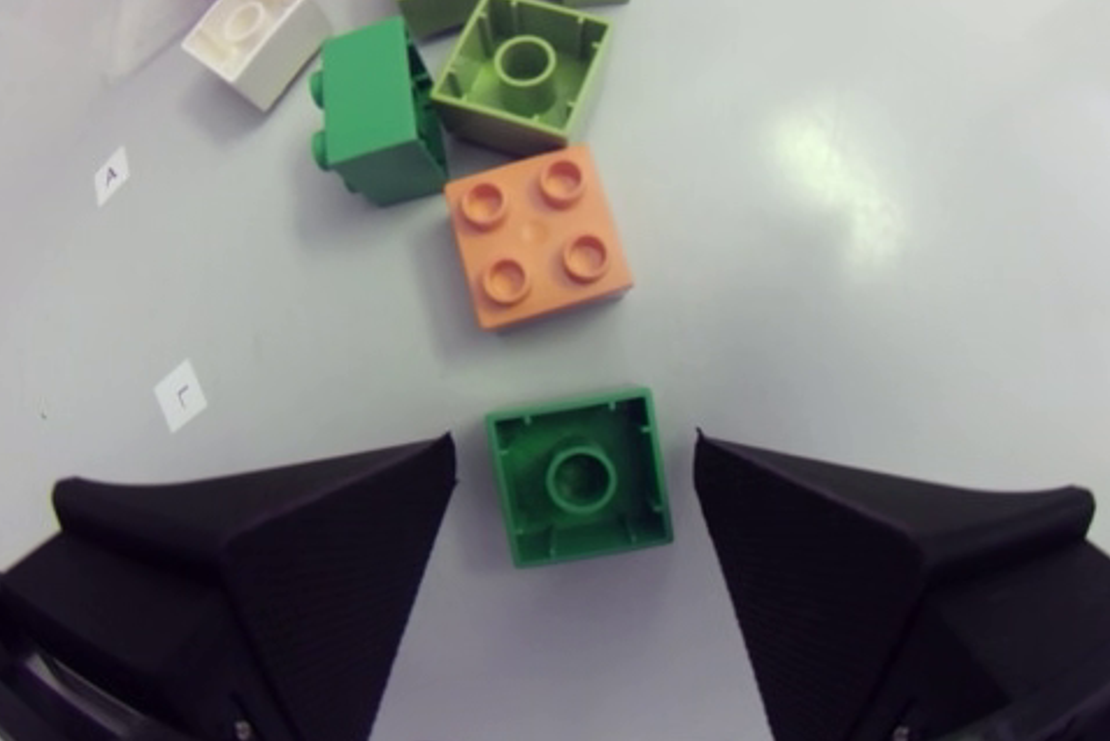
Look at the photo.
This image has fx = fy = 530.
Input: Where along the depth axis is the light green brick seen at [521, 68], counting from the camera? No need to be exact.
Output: 0.11 meters
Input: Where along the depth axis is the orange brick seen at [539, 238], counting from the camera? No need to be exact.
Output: 0.10 meters
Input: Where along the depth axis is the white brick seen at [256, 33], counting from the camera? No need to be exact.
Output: 0.11 meters
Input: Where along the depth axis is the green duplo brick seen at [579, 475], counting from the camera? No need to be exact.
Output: 0.11 meters
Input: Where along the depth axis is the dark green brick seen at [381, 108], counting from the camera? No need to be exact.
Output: 0.09 meters
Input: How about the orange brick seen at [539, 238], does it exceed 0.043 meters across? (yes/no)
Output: no
